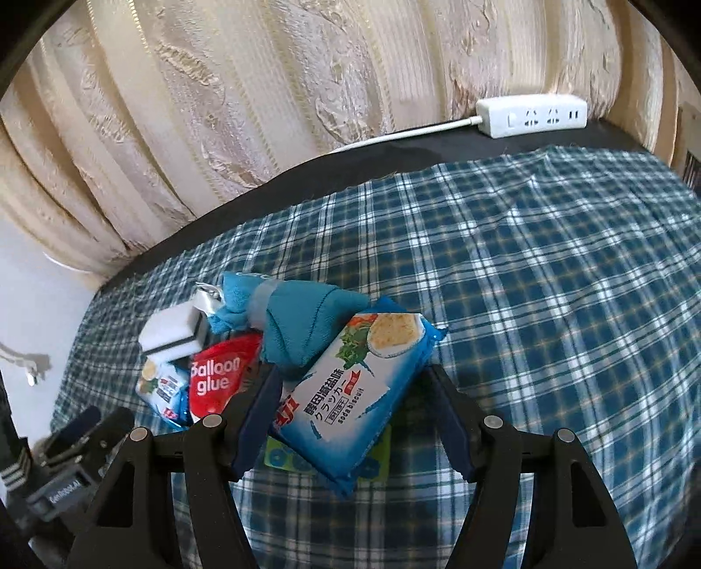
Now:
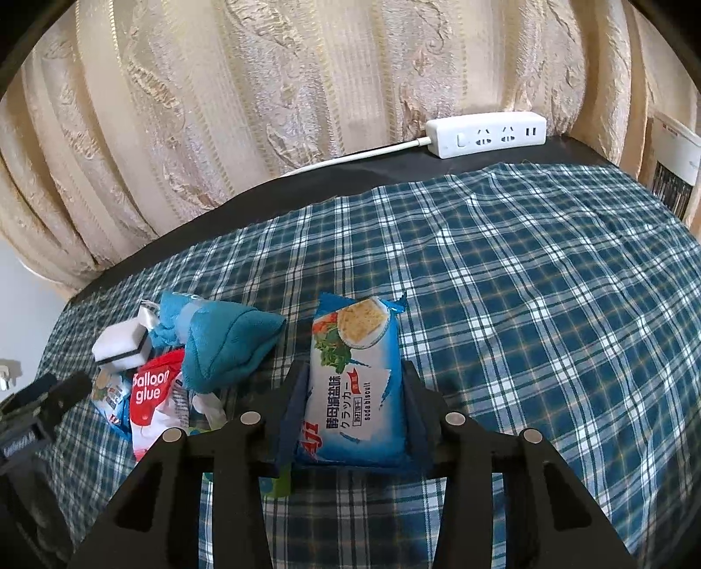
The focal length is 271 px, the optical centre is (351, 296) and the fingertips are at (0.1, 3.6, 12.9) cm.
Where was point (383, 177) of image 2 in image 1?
[438, 155]
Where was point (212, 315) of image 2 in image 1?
[294, 296]
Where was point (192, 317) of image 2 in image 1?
[269, 299]
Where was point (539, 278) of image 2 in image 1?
[601, 261]
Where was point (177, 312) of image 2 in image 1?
[248, 294]
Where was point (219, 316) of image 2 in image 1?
[302, 297]
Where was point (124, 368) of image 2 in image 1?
[176, 356]
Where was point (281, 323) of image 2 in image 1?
[367, 303]
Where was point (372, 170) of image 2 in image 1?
[426, 147]
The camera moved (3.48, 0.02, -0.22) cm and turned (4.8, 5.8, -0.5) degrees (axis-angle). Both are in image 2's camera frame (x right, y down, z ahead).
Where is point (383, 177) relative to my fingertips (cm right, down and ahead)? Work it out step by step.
Same point in image 1: (438, 155)
Lens distortion: too large to triangulate
Depth ≈ 26.6 cm
Right of the camera ≈ 3.4 cm
Down from the camera ≈ -12.7 cm
From the fingertips = (right, down, depth) - fingertips = (3.4, -12.7, 26.6) - (0.1, 3.6, 12.9) = (3.3, -16.3, 13.7) cm
Between the fingers? no
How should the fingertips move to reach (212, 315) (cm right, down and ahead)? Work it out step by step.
Same point in image 1: (294, 296)
Lens distortion: too large to triangulate
Depth ≈ 13.8 cm
Right of the camera ≈ -7.8 cm
Down from the camera ≈ 1.1 cm
From the fingertips = (right, down, depth) - fingertips = (-7.8, 1.1, 13.8) - (0.1, 3.6, 12.9) = (-7.9, -2.5, 0.9) cm
Between the fingers? no
